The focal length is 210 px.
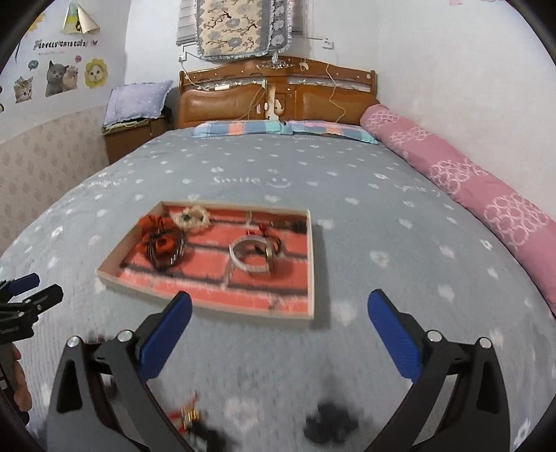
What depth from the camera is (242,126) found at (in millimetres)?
1311

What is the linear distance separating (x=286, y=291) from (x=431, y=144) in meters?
1.080

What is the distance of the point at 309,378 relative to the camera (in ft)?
0.612

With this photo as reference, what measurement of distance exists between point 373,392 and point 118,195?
30.31 inches

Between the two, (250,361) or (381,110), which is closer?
(250,361)

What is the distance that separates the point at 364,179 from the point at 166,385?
29.23 inches

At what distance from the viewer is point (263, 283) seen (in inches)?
11.78

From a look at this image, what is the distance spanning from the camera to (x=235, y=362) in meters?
0.200

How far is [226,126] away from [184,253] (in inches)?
48.21

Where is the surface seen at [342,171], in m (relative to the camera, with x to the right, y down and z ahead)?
(0.228, -0.201, 0.727)

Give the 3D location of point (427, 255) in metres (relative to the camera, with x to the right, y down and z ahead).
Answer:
(0.295, 0.053, 0.348)

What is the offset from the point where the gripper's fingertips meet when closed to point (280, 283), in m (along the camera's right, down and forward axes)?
(0.002, 0.042, 0.171)

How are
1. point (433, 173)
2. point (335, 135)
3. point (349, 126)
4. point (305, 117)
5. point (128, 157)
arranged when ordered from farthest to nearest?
1. point (305, 117)
2. point (349, 126)
3. point (335, 135)
4. point (128, 157)
5. point (433, 173)

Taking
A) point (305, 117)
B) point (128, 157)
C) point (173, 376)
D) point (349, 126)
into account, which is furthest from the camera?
point (305, 117)

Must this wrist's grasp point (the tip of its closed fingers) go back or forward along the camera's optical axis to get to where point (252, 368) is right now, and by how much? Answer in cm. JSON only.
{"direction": "forward", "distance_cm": 6.6}

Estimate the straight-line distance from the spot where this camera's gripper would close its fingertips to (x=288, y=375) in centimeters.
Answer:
13.6

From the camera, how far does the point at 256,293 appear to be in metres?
0.283

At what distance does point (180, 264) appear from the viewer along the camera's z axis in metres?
0.318

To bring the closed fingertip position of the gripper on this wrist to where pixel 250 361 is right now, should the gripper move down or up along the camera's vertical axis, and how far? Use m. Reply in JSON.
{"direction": "down", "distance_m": 0.111}

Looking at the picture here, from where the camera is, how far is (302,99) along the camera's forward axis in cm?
153.8

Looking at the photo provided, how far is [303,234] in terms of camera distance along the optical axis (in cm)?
39.9

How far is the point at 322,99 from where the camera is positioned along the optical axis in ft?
4.993

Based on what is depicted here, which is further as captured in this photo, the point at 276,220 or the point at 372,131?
the point at 372,131

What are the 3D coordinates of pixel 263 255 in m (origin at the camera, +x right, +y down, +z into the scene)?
(-0.025, 0.045, 0.347)

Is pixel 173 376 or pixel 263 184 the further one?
pixel 263 184

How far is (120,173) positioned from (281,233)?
0.768 m

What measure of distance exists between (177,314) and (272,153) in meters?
0.889
